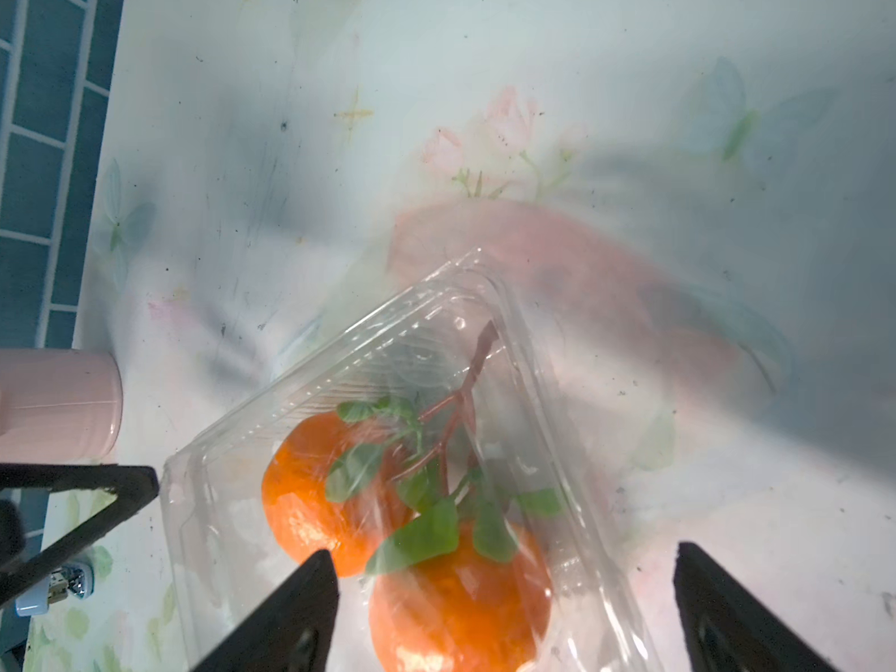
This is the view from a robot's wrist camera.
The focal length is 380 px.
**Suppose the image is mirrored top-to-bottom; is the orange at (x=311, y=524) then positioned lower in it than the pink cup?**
no

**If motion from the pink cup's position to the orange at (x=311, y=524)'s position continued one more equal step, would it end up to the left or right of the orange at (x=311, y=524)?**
right

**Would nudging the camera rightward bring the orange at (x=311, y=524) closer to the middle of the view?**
no

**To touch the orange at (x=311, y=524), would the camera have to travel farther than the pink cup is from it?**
no

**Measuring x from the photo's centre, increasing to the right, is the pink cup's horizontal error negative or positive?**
negative

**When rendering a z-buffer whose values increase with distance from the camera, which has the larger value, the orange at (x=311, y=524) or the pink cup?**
the pink cup

